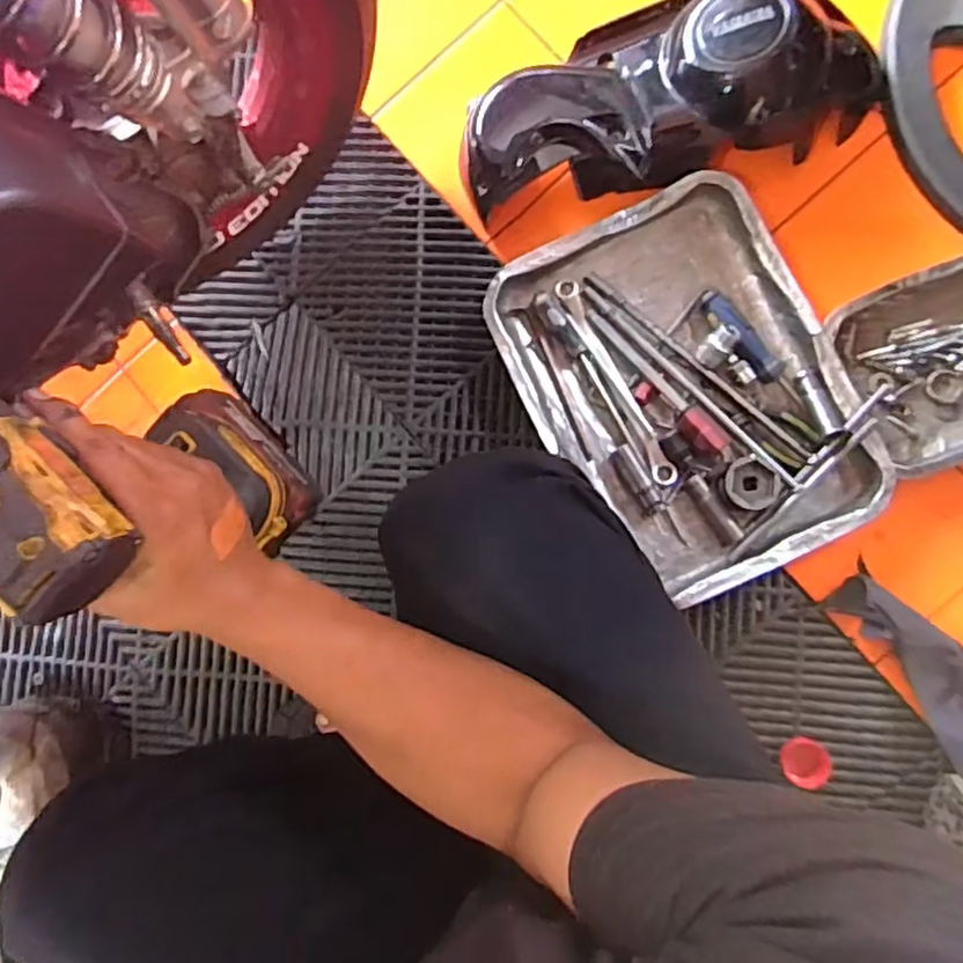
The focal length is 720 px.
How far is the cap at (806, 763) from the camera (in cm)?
72.4
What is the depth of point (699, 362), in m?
0.723
